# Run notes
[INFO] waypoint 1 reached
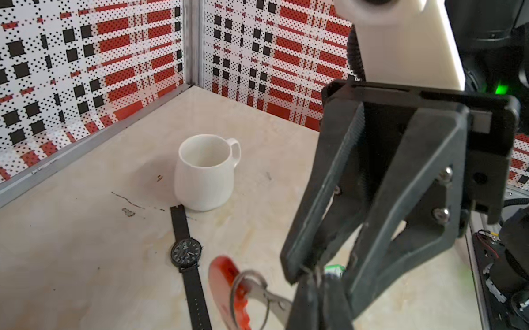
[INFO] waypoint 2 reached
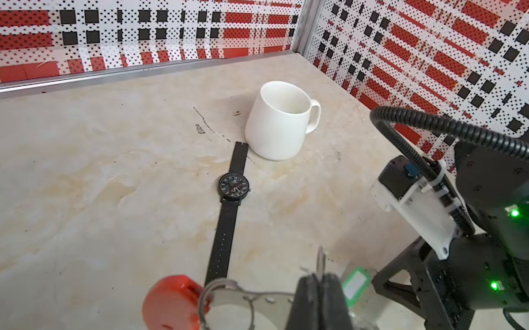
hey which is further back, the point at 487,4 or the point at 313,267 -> The point at 487,4.
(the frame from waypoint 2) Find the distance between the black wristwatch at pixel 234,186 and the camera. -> 41.6 cm.
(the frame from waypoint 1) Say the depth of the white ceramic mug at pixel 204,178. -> 48.1 cm.
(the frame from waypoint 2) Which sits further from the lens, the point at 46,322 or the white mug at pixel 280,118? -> The white mug at pixel 280,118.
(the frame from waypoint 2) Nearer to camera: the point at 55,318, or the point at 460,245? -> The point at 460,245.
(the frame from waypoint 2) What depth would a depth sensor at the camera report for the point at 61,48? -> 51.2 cm.
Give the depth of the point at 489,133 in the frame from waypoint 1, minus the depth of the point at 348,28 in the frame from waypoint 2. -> -56.9 cm.
